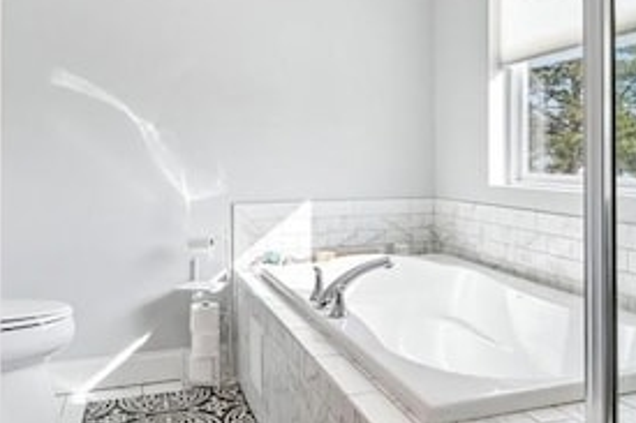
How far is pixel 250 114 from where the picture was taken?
338cm

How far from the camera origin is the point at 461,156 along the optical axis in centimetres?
336

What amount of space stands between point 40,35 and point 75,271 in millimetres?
1031

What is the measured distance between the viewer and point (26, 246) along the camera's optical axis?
315cm

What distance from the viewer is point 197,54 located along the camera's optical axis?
10.8ft

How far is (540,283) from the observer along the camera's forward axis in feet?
8.88

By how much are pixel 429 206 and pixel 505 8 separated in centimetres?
111

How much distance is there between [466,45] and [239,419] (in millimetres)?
1982

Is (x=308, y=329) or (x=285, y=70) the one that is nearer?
(x=308, y=329)

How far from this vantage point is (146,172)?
326 centimetres

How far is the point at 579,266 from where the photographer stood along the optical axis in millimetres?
2468

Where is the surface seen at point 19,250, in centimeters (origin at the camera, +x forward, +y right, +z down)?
(314, -125, 16)

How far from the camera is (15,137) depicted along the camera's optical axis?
10.2ft

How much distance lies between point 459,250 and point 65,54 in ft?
6.58

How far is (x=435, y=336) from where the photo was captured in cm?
277

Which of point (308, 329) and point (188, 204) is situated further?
point (188, 204)

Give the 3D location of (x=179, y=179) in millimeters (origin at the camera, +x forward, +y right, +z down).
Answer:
(3302, -622, -156)

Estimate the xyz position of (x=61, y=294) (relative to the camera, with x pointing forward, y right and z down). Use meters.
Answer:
(3.20, -1.10, 0.36)

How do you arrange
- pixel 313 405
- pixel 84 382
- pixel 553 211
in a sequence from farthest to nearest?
pixel 84 382 → pixel 553 211 → pixel 313 405

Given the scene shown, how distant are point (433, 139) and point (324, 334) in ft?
6.08

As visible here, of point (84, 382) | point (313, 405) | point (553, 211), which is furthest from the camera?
point (84, 382)

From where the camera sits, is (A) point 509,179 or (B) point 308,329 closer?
(B) point 308,329

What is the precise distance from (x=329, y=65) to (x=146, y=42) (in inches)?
34.0
